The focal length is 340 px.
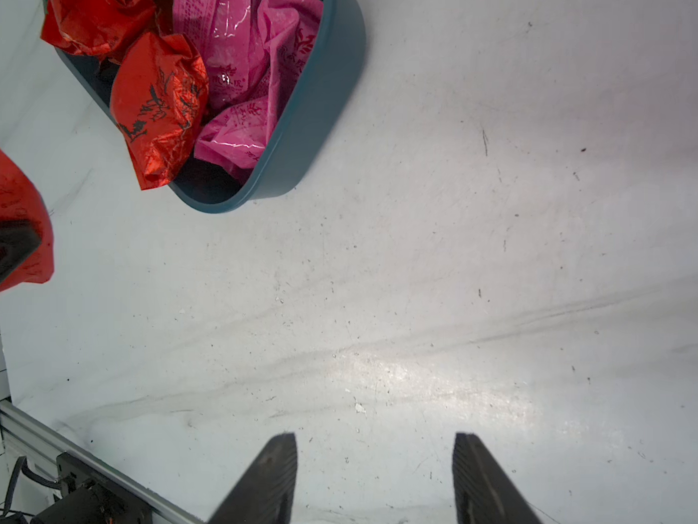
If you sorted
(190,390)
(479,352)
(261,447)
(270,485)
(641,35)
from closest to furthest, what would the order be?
1. (270,485)
2. (641,35)
3. (479,352)
4. (261,447)
5. (190,390)

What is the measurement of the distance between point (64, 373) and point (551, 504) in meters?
0.579

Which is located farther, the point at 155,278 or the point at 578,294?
the point at 155,278

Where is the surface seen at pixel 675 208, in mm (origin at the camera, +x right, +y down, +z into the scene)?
(162, -25, 153)

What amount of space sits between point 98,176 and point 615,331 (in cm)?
48.0

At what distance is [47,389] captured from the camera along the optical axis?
51.6 cm

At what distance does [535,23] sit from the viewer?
17.2 cm

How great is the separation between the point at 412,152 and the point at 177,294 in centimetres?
26.6

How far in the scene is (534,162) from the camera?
0.592ft

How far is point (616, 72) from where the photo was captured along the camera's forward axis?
6.21 inches

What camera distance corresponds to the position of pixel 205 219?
1.033 ft

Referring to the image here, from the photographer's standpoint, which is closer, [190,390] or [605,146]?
[605,146]

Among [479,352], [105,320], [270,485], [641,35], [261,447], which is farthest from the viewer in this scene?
[105,320]

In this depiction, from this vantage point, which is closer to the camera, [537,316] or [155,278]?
[537,316]

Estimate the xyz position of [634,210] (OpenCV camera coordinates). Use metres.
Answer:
(0.147, -0.025, 0.161)

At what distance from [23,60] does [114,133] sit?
0.183 metres

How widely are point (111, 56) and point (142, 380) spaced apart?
1.015 feet

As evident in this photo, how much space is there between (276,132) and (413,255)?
0.358 feet

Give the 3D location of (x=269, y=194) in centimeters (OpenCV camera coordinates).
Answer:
(-5.4, -4.3, 23.8)

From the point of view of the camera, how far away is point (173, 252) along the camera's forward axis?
13.50 inches

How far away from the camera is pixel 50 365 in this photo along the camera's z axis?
0.502 metres

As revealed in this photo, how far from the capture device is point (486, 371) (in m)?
0.210

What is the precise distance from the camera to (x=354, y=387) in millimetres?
262
